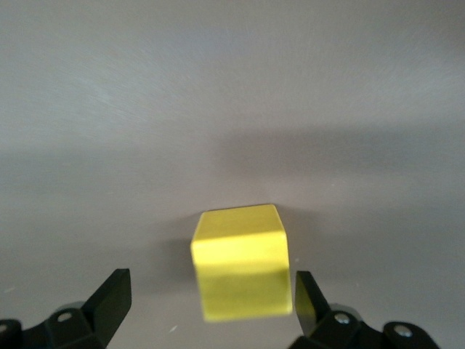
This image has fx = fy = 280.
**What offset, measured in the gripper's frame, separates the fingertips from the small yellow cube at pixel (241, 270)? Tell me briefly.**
Travel 1.5 centimeters right, 1.0 centimeters up and 1.3 centimeters back.

